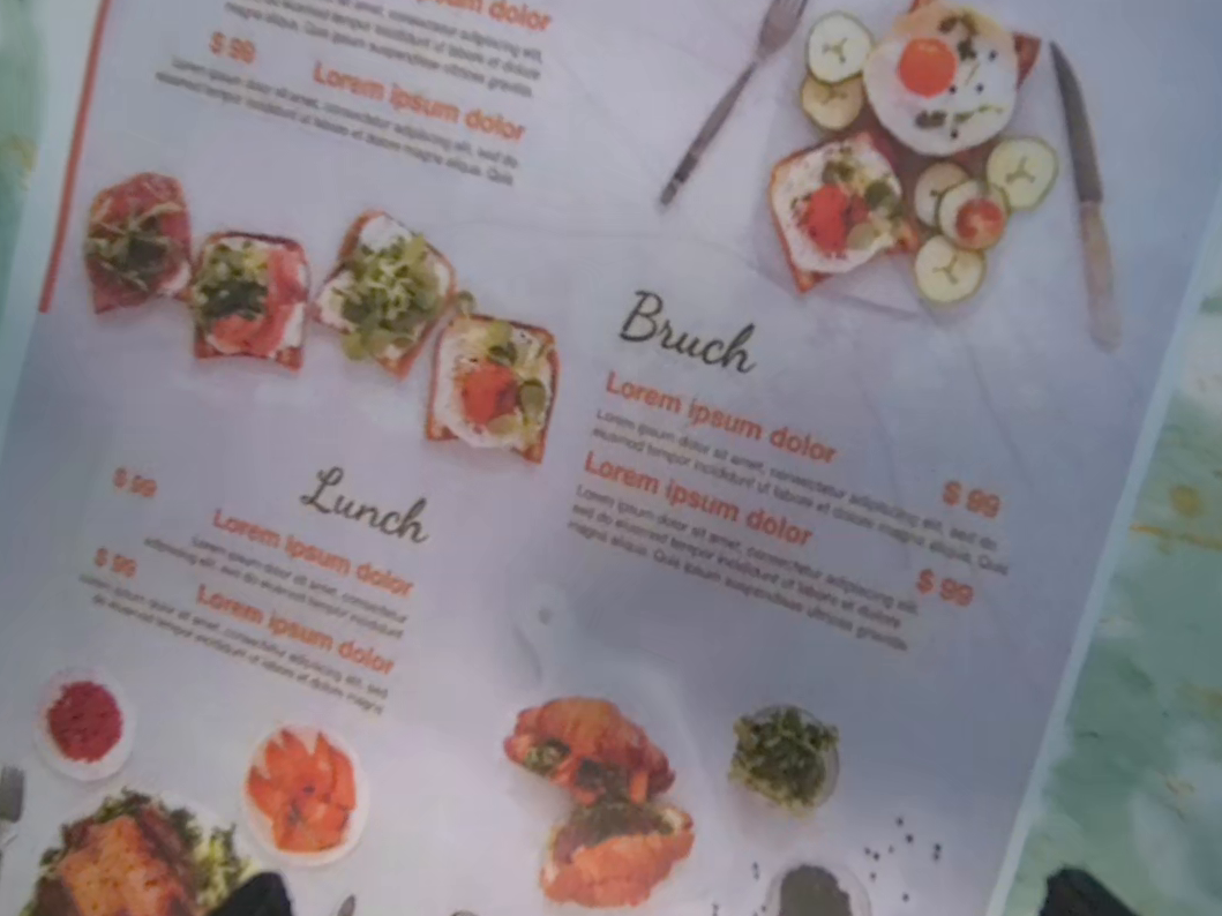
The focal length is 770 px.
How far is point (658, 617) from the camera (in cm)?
13.9
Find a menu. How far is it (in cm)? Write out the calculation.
Pixel: (569, 449)
Opposite edges: (39, 291), (1100, 567)
Size in the image = √((1100 − 39)² + (567 − 291)²) = 1096 px
True size ≈ 20.5 cm
Distance = focal length × true size ÷ size in the image = 770 × 20.5 ÷ 1096 = 14.4 cm
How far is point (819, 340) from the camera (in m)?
0.13
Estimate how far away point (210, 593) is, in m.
0.15
